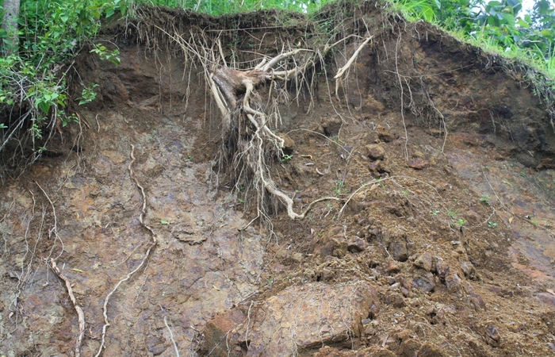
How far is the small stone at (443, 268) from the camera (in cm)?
326.5
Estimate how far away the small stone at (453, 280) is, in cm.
318.6
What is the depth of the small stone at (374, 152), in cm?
453.5
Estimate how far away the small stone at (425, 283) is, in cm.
319.5
